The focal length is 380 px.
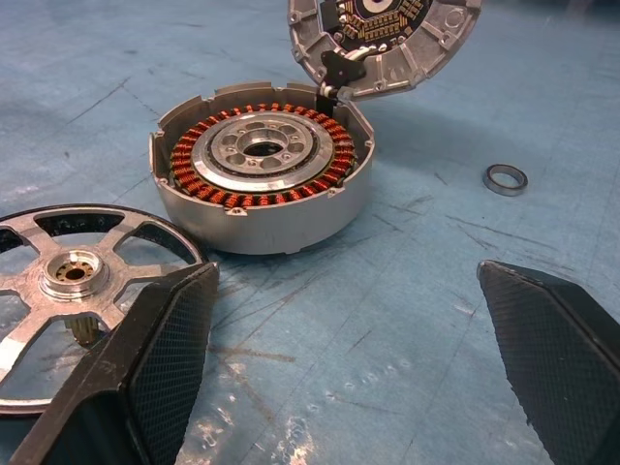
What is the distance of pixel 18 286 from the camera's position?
0.12m

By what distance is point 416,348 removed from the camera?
0.468ft

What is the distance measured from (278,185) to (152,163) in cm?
5.7

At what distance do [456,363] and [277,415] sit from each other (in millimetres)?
66

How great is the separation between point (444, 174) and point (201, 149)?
0.13m

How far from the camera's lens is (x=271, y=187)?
15.7 cm

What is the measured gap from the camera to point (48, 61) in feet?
1.05

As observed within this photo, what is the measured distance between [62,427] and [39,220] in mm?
117

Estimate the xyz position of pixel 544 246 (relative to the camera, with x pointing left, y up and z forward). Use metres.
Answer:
(-0.113, -0.006, 0.179)

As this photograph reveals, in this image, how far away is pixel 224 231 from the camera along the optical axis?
0.495ft

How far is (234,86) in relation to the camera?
0.651 feet

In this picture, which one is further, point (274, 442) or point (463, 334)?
point (463, 334)

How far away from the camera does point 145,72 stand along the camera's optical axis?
29.9 cm

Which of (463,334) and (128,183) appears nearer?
(463,334)

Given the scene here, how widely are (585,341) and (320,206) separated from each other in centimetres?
10.1

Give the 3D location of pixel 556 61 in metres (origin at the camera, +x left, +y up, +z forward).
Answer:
(-0.214, 0.147, 0.323)

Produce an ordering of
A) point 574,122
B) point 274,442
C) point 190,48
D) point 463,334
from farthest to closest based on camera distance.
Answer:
1. point 190,48
2. point 574,122
3. point 463,334
4. point 274,442

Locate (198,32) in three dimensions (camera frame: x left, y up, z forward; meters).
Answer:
(0.101, 0.189, 0.357)

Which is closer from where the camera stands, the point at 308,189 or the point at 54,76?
the point at 308,189

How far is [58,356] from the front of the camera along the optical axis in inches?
5.34

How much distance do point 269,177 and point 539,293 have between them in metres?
0.11

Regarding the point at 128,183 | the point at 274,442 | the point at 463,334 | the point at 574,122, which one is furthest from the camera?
the point at 574,122

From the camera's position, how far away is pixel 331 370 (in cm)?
13.7
